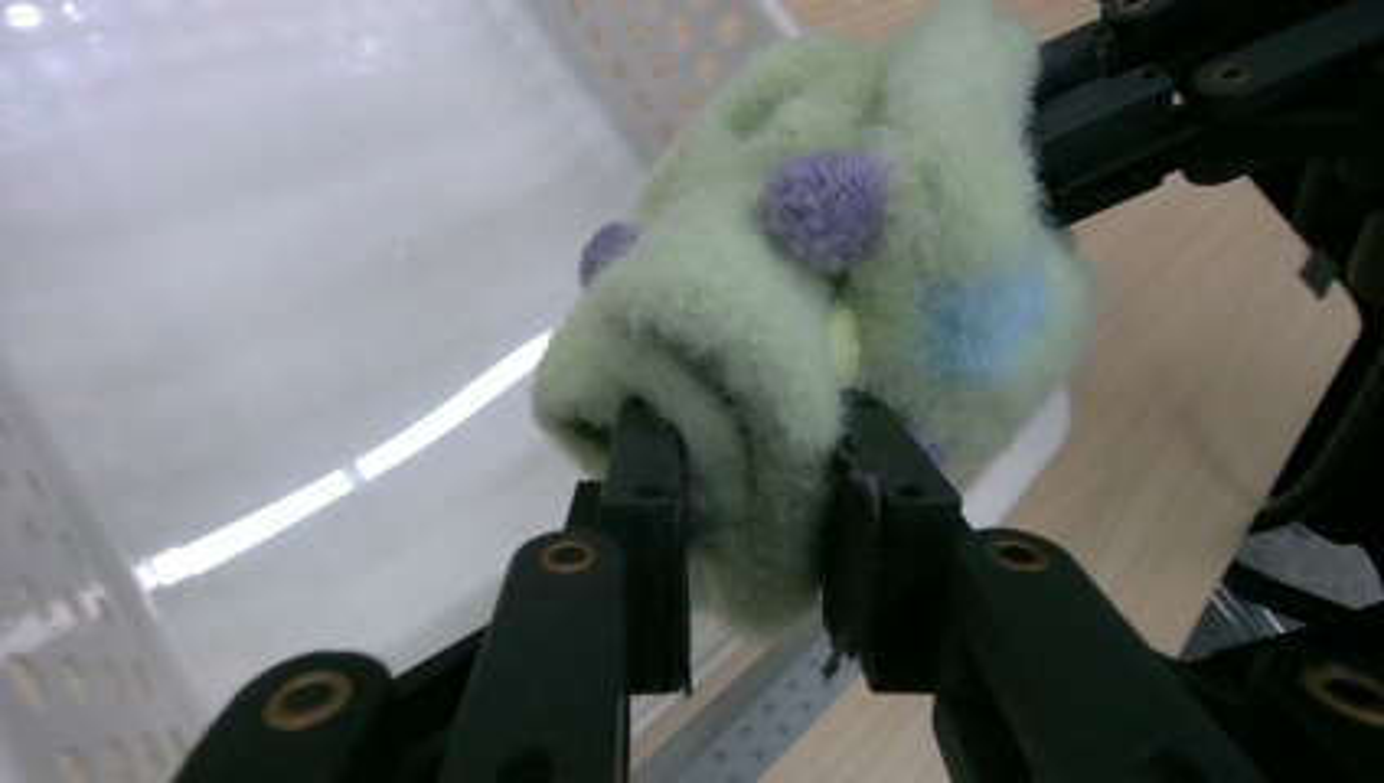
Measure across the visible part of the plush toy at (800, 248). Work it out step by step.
Physical size ≈ 7.7 cm
Edges: (686, 128), (997, 453)
Size in the image = sqrt((997 - 686)^2 + (453 - 128)^2) = 450 px
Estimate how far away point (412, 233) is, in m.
0.22
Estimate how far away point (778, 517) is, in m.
0.09
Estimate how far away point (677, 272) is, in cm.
8.7
